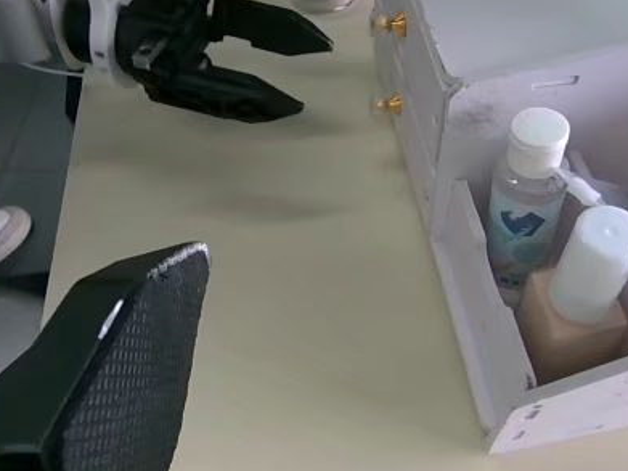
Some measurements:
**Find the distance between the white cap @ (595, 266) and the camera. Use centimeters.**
22

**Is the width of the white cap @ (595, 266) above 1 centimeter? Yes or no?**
yes

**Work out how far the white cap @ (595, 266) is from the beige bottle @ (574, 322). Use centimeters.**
3

